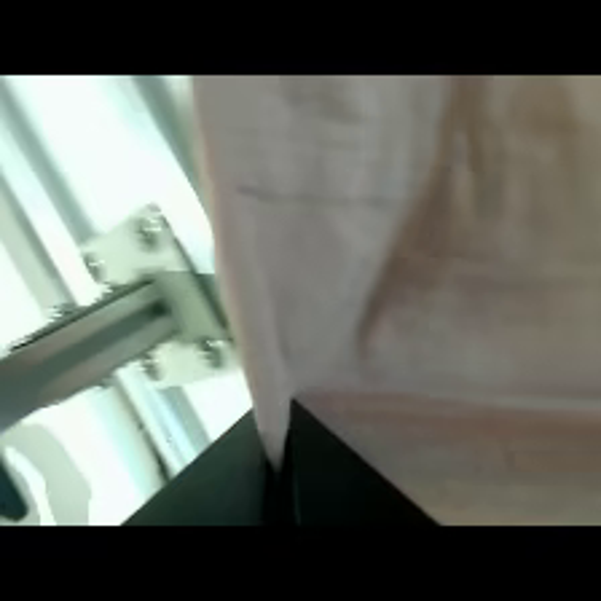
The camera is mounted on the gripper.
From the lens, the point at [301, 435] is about 5.4 inches away.
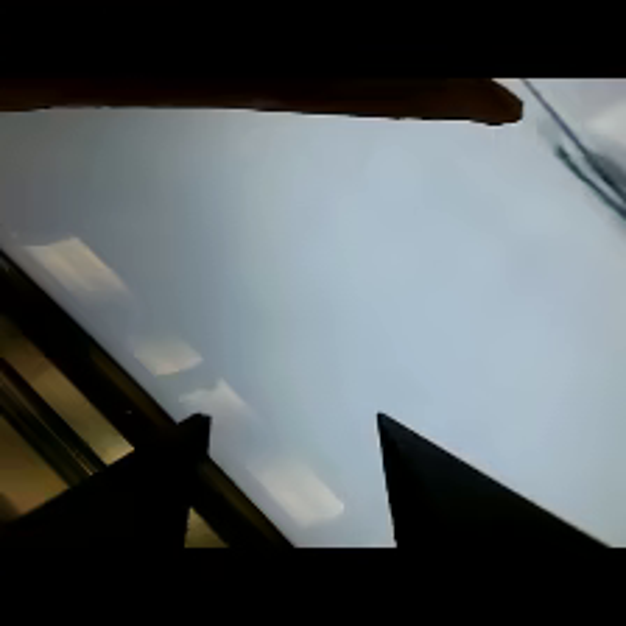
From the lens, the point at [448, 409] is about 14.0 inches away.
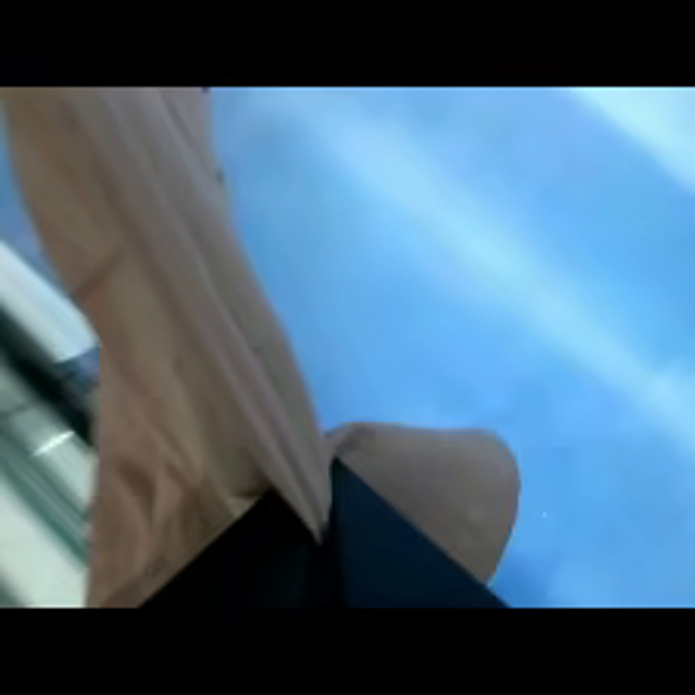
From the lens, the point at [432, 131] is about 16.5 inches away.
